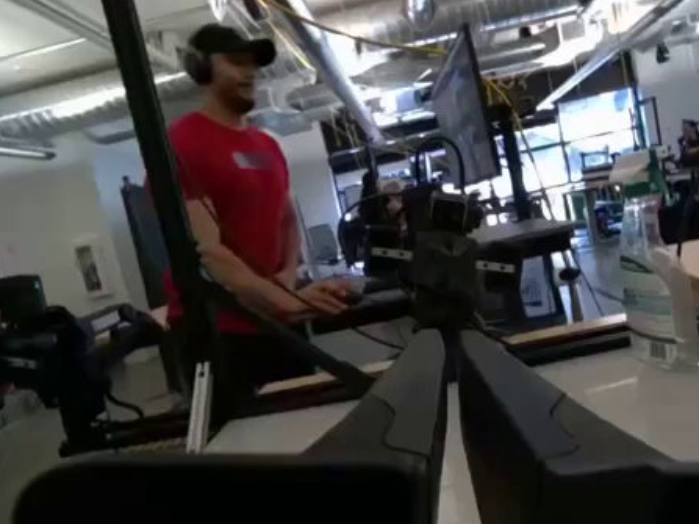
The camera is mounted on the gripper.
Need to know if pixel x=663, y=43 is further from the camera than pixel x=485, y=294. Reply YES or NO. -> YES.
Give the depth of pixel x=685, y=421 relative to the camera. -> 48.1 centimeters.
Which is nearest the camera out of pixel x=16, y=254 and pixel x=518, y=445? -> Pixel x=518, y=445.
What depth does the camera see pixel x=152, y=107 at? -> 72.6 centimeters.
Estimate the true distance between pixel x=685, y=421 and pixel x=638, y=327. -> 17.4 centimeters.
